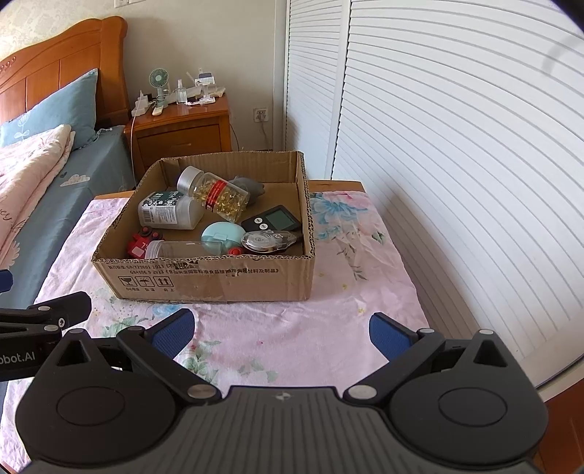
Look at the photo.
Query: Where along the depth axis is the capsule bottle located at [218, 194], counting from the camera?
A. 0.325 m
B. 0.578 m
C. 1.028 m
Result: A
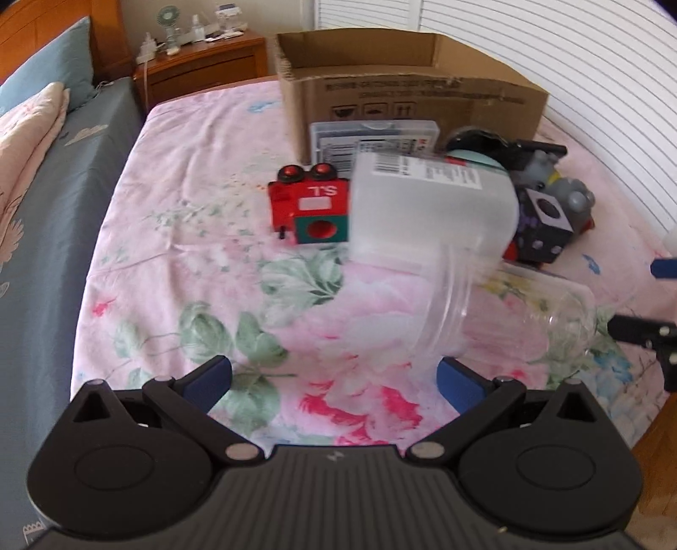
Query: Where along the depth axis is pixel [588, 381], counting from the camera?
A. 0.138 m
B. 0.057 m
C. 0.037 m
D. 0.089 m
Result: A
